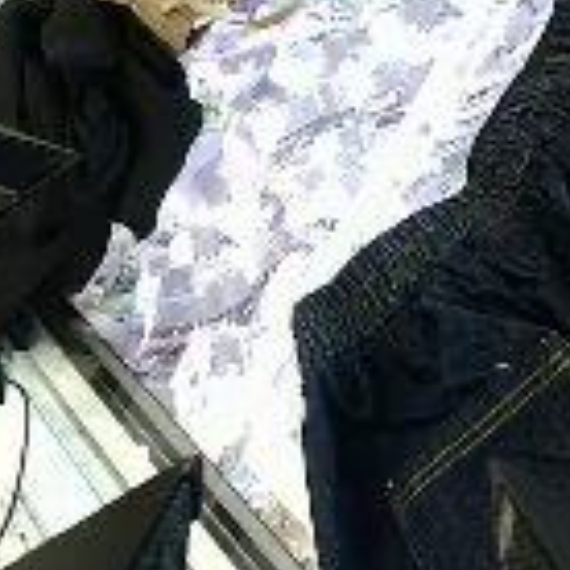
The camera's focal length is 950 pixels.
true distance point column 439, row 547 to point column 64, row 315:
424 millimeters
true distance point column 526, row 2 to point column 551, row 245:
169 millimeters
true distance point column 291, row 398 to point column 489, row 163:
180 millimeters
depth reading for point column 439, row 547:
446 millimeters
